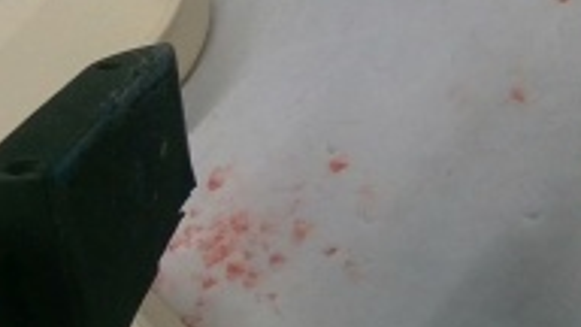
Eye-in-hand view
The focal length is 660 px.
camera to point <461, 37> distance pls 0.158 meters
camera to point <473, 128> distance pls 0.146 meters
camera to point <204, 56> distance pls 0.190 meters
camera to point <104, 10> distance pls 0.212 meters
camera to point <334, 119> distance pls 0.163 meters
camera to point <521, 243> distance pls 0.131 meters
